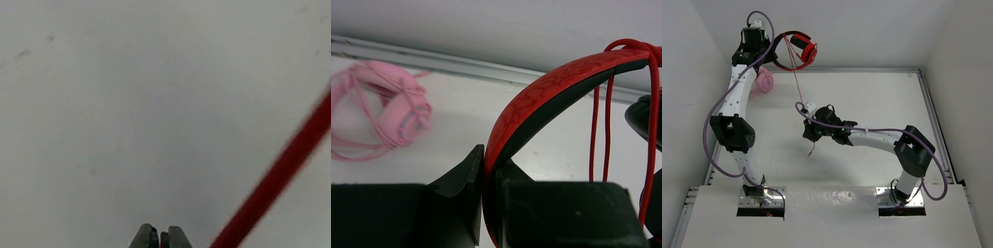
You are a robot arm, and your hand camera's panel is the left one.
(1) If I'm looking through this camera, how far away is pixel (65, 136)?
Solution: The depth is 31.0 cm.
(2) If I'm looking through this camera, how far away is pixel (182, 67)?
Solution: The depth is 29.6 cm.
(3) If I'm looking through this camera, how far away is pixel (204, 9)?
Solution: The depth is 29.9 cm.
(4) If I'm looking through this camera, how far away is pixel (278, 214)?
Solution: The depth is 26.3 cm.
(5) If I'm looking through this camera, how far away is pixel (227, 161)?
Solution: The depth is 27.7 cm.
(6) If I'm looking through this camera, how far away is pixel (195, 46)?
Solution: The depth is 29.6 cm.
